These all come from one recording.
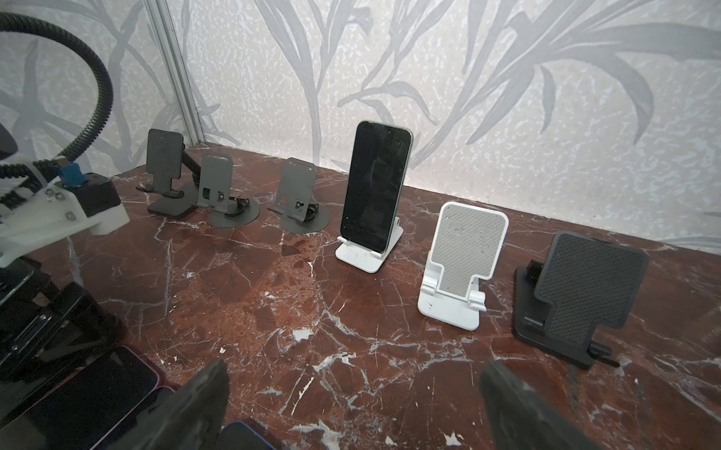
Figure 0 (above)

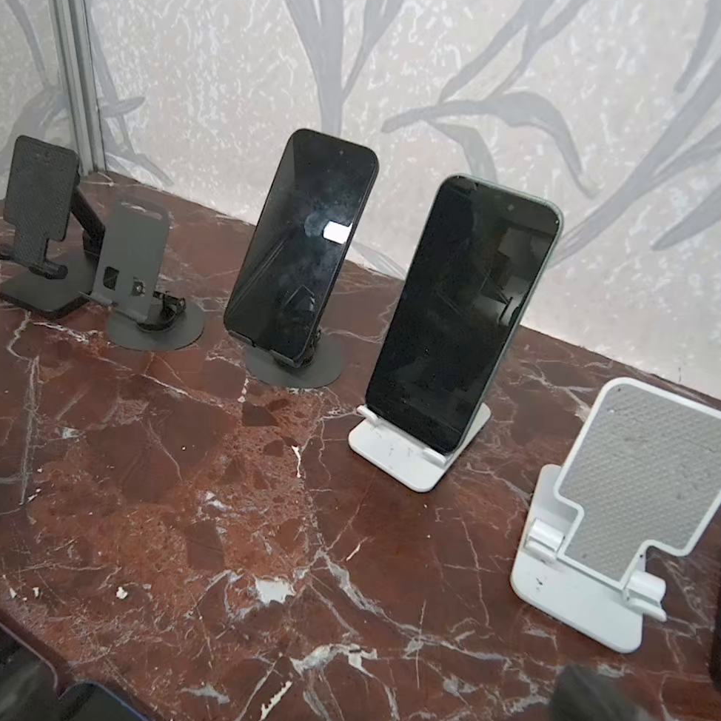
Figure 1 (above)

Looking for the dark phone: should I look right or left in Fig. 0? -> Left.
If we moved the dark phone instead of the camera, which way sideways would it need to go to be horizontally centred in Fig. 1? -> Left.
